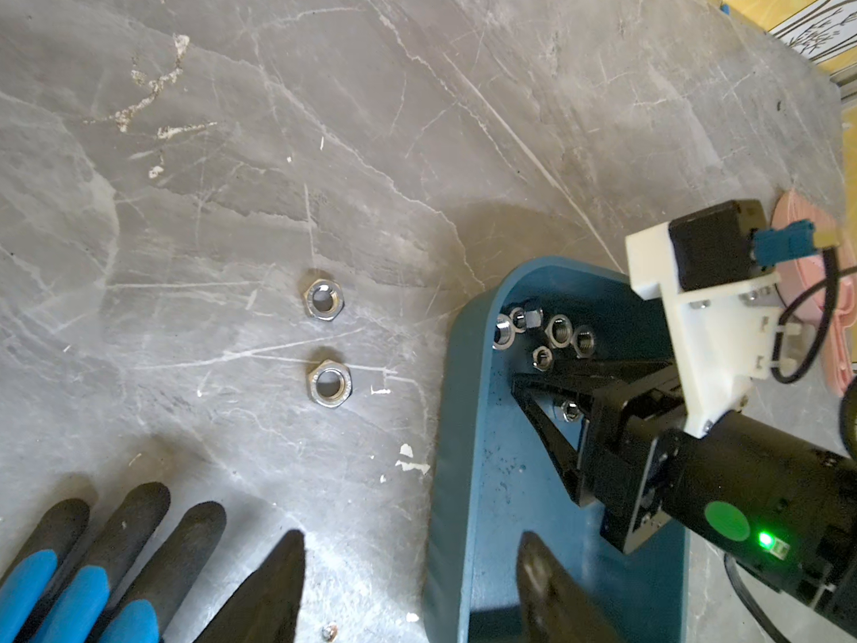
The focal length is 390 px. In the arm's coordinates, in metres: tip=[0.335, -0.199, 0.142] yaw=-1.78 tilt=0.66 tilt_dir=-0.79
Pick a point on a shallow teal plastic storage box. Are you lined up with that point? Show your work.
Shallow teal plastic storage box: pixel (499, 494)
Where the gripper would land if it went straight down: (310, 446)
Error right in the image ≈ 0.128 m
Error up in the image ≈ -0.040 m
Image right, in the arm's axes = (cos(yaw), sin(yaw)) = (cos(-1.78), sin(-1.78)) = (-0.208, -0.978)
Image up, in the arm's axes = (-sin(yaw), cos(yaw)) = (0.978, -0.208)
Move = error right · image right + error up · image up = 0.128 · (-0.208, -0.978) + (-0.040) · (0.978, -0.208) = (-0.066, -0.117) m
New position = tip + move = (0.335, -0.199) + (-0.066, -0.117) = (0.269, -0.316) m
Distance to move = √((-0.066)² + (-0.117)²) = 0.134 m
Lined up (within 0.02 m)? 0.134 ≥ 0.02, so no
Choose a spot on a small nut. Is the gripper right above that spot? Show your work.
Small nut: pixel (560, 329)
Where the gripper would land if it went straight down: (310, 446)
Error right in the image ≈ 0.178 m
Error up in the image ≈ 0.066 m
Image right, in the arm's axes = (cos(yaw), sin(yaw)) = (cos(-1.78), sin(-1.78)) = (-0.208, -0.978)
Image up, in the arm's axes = (-sin(yaw), cos(yaw)) = (0.978, -0.208)
Move = error right · image right + error up · image up = 0.178 · (-0.208, -0.978) + 0.066 · (0.978, -0.208) = (0.028, -0.188) m
New position = tip + move = (0.335, -0.199) + (0.028, -0.188) = (0.363, -0.387) m
Distance to move = √(0.028² + (-0.188)²) = 0.190 m
Lined up (within 0.02 m)? 0.190 ≥ 0.02, so no
